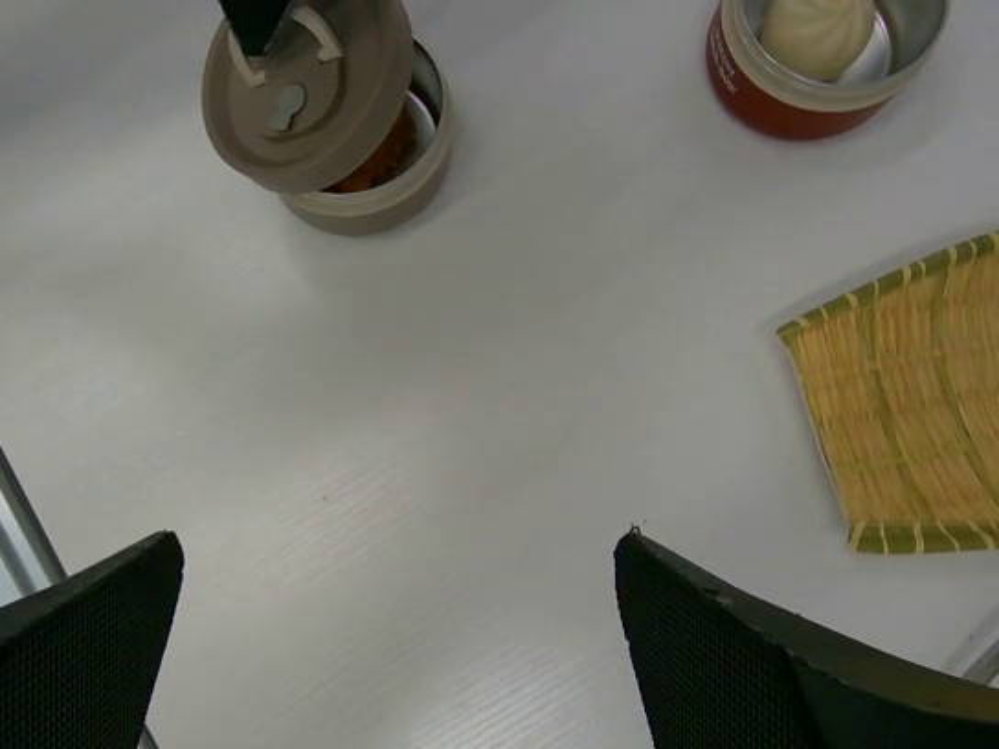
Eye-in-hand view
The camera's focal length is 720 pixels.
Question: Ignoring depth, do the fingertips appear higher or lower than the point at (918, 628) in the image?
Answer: Higher.

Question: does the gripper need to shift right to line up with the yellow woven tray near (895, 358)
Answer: Yes.

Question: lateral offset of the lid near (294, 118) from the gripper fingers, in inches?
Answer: Left by 2.0 in.

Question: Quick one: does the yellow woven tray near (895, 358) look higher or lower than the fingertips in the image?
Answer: Higher.

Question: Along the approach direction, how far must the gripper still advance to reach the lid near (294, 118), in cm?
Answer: 26.6 cm.

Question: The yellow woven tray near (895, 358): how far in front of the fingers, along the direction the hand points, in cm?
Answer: 20.8 cm.

